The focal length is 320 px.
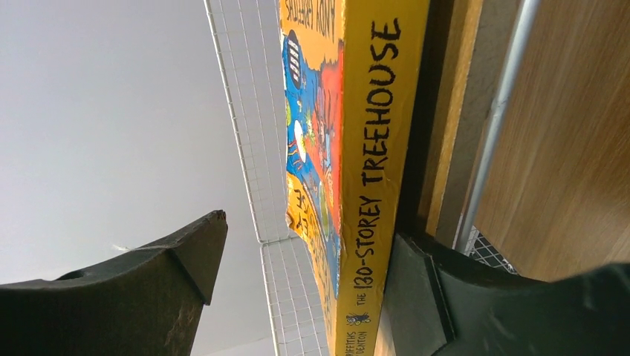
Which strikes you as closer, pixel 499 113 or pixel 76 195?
pixel 499 113

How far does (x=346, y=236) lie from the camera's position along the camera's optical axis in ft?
0.346

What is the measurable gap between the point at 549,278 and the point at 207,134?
0.441 m

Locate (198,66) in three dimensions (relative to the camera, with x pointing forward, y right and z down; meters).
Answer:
(0.423, -0.154, -0.152)

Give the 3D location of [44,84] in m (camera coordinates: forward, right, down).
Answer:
(0.389, -0.332, -0.118)

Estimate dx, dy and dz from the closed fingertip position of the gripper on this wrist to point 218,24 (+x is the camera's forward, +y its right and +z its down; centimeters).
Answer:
(8.2, -6.3, -13.1)

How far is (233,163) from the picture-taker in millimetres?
518

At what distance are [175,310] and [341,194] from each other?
0.061m

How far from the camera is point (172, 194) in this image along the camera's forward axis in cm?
52.1

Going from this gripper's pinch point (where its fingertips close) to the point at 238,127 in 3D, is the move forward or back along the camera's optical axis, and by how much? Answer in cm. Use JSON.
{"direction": "forward", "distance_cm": 12.8}

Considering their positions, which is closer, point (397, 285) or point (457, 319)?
point (457, 319)

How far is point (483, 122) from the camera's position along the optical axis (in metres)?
0.087

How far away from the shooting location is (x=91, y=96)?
409mm

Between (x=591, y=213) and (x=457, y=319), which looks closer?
(x=457, y=319)

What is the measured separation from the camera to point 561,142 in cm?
23.1

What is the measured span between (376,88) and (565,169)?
0.741 ft

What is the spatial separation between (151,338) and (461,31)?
0.108 metres

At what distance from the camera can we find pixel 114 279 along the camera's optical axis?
0.070 m

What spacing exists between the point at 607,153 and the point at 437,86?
191 millimetres

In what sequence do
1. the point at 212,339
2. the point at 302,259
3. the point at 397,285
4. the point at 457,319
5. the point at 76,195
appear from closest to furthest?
the point at 457,319 < the point at 397,285 < the point at 302,259 < the point at 76,195 < the point at 212,339

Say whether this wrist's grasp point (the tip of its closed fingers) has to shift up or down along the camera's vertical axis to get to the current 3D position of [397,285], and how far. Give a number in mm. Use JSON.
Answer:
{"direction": "down", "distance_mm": 19}

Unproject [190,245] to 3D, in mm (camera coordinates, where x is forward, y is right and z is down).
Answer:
(107, -42, 21)

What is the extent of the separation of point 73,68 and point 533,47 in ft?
1.585

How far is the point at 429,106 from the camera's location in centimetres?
9.2

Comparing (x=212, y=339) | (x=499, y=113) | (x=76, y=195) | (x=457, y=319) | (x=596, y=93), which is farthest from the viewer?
(x=212, y=339)

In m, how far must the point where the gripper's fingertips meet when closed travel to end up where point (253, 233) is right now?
0.486

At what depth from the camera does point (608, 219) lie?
210mm
